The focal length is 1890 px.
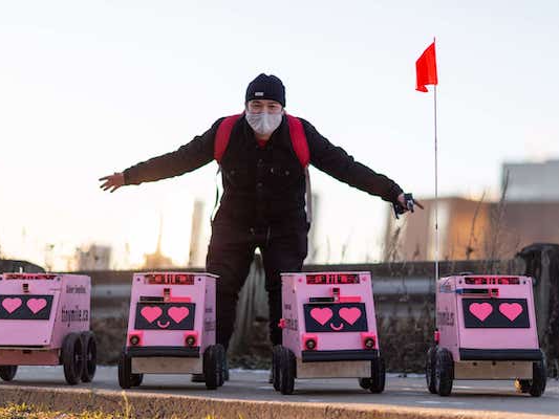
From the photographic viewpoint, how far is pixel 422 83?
13.0m

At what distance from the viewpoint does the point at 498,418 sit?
8.34 m

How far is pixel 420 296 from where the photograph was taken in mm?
16414

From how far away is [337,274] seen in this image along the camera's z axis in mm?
11240

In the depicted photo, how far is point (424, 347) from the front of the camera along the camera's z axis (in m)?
15.6

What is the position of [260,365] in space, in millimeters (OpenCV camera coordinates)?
(-164, 1353, 16417)

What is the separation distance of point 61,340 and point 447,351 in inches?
109

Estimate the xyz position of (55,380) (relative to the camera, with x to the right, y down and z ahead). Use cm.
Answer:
(-156, 119, 1312)

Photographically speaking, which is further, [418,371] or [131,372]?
[418,371]

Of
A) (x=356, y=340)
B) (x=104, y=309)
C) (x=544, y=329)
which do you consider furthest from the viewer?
(x=104, y=309)

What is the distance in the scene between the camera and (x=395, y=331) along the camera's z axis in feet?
52.8

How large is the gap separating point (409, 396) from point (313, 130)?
2.39m

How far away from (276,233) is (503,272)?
395 cm

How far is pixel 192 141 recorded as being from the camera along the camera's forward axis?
12.7m

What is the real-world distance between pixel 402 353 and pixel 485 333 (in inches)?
182

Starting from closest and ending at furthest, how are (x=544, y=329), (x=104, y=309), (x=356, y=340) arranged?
1. (x=356, y=340)
2. (x=544, y=329)
3. (x=104, y=309)

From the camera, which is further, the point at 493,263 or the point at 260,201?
the point at 493,263

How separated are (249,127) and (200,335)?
5.21 feet

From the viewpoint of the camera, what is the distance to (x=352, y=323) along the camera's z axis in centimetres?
1109

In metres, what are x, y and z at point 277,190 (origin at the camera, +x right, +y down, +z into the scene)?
(-0.01, -0.13, 12.36)

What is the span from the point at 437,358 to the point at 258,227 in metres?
2.03

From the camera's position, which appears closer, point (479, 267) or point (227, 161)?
point (227, 161)

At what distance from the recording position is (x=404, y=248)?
17.8m
